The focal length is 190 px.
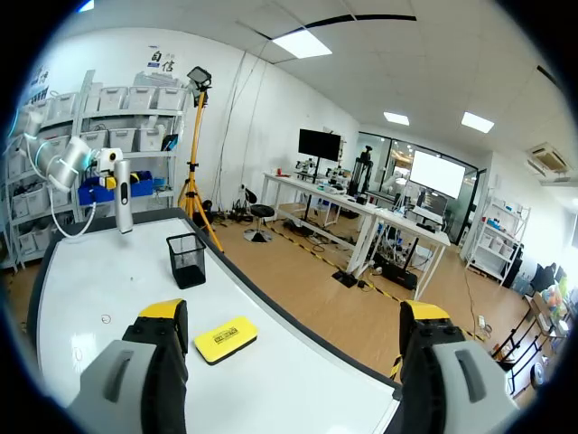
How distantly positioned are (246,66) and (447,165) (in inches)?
116.52

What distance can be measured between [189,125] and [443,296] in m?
3.89

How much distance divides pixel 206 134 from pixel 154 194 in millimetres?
1135

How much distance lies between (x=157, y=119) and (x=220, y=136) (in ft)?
3.67

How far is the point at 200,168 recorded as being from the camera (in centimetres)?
228.9

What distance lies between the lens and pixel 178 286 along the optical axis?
36.0 centimetres

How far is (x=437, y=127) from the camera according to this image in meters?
3.06

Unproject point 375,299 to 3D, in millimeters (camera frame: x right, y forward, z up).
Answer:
(778, 1591, -746)

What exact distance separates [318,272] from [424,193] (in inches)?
56.80

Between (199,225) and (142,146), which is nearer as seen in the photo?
(142,146)

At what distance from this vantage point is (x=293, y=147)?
138.28 inches

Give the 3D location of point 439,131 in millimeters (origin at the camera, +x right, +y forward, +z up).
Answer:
(3493, 3183, 2155)

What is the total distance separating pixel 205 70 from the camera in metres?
1.12

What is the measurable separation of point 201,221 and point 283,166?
1.99 m

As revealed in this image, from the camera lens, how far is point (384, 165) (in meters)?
5.13

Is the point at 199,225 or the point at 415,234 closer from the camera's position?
the point at 415,234

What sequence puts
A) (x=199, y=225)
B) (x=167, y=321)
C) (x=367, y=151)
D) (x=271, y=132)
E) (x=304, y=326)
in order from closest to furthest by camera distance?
1. (x=167, y=321)
2. (x=304, y=326)
3. (x=199, y=225)
4. (x=271, y=132)
5. (x=367, y=151)

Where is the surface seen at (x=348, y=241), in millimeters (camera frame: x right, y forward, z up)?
(809, 2743, -303)

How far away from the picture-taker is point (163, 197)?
193.6 cm

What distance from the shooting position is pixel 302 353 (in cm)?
27.9

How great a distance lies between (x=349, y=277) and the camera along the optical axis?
1.88 metres

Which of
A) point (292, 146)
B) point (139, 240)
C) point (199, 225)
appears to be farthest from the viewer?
point (292, 146)
